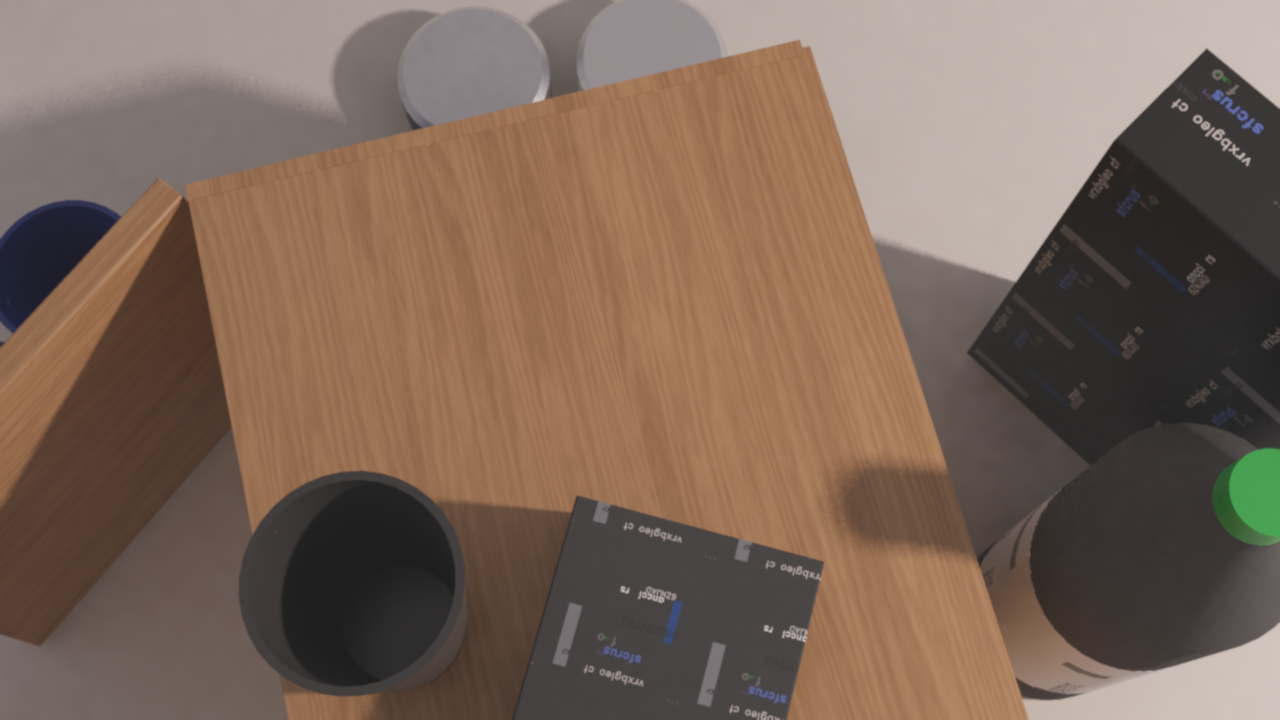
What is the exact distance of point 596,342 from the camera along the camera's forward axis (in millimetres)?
625

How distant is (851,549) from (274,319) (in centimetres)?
24.6

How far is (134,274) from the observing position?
64.9cm

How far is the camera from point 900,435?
2.014ft

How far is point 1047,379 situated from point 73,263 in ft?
1.675

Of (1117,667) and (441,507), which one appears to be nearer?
(441,507)

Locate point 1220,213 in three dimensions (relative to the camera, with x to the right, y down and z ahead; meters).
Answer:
(0.216, -0.055, 0.583)

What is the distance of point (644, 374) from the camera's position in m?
0.621

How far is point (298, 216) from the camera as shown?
64.0 centimetres

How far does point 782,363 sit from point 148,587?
39.1cm

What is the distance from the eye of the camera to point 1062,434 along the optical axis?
83.8 centimetres

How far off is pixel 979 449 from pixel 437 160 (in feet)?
1.168

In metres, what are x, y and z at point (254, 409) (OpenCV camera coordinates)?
(-0.152, 0.019, 0.617)

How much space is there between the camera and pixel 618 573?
56.3cm

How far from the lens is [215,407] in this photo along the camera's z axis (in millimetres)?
808

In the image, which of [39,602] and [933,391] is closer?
[39,602]

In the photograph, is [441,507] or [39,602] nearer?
[441,507]
